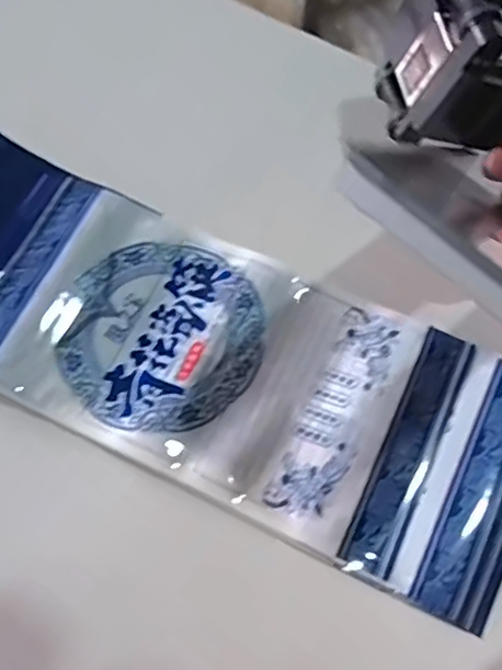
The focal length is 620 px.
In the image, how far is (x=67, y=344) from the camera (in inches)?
14.75

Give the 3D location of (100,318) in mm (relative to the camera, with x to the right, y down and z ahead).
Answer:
(-94, -10, 383)

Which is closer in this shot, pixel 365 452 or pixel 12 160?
pixel 365 452

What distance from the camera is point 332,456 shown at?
0.351 m

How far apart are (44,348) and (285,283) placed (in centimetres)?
15.3

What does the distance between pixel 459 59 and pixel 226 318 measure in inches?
7.31

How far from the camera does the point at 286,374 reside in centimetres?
37.6

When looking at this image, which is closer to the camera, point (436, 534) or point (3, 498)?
point (436, 534)

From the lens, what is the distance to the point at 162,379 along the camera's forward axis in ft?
1.200

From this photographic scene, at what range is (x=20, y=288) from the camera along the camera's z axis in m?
0.382

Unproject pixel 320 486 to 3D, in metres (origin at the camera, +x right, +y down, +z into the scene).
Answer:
(0.038, 0.084, 0.344)

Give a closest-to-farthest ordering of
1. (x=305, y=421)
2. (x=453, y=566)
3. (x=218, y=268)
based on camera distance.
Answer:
(x=453, y=566), (x=305, y=421), (x=218, y=268)

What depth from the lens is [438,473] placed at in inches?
13.75

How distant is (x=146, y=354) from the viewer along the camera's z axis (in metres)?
0.377

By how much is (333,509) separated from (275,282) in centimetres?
14.2

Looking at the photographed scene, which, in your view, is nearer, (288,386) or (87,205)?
(288,386)

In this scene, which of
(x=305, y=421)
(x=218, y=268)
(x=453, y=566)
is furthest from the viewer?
(x=218, y=268)

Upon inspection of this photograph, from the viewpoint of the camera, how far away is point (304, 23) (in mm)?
1151

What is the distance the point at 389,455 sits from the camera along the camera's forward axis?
0.353 m

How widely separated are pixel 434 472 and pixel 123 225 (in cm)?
24.4

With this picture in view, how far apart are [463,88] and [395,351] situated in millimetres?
145

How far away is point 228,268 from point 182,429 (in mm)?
110

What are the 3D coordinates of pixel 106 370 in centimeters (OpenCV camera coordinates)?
(-8.7, 2.1, 37.2)
